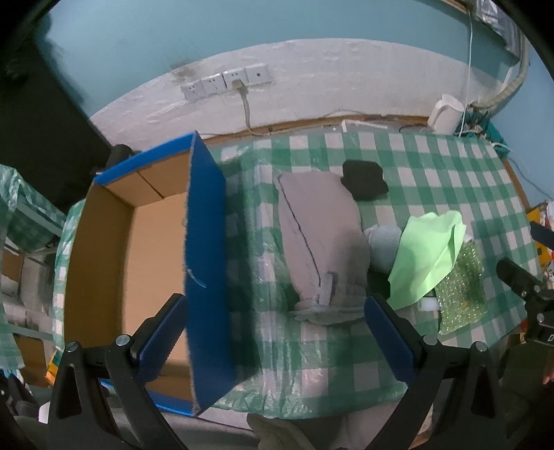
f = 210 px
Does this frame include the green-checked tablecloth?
Yes.
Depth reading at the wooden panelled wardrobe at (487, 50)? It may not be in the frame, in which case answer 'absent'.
absent
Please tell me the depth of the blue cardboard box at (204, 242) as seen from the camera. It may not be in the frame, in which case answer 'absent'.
0.206 metres.
